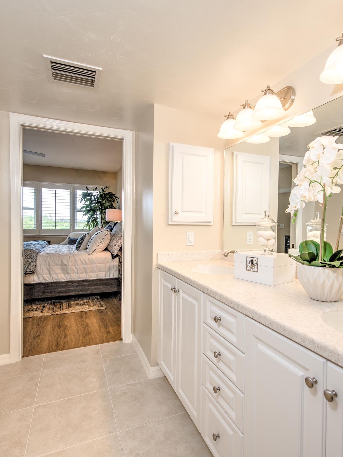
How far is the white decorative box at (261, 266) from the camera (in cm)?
153.2
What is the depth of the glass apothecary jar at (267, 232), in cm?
192.6
